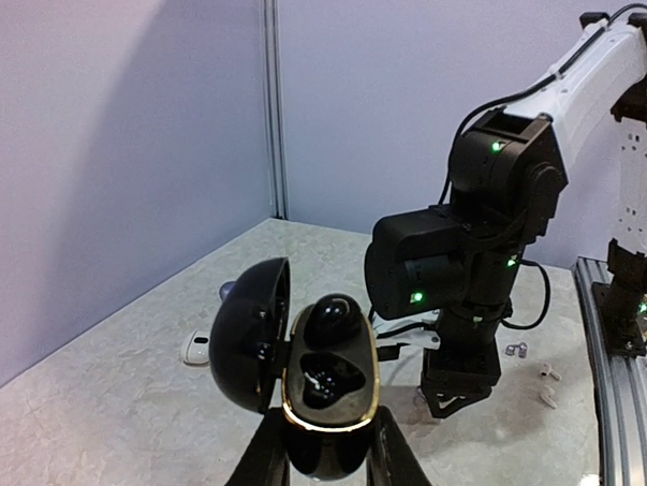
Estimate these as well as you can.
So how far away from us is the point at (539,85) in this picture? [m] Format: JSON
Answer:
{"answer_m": 0.24}
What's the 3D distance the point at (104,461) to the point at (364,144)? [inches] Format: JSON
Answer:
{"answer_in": 29}
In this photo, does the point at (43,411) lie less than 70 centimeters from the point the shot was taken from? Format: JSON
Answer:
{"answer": true}
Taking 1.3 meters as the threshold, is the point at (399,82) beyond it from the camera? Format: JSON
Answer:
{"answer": false}
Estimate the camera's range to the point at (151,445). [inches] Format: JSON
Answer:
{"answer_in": 13}
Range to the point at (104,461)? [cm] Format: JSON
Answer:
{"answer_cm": 29}
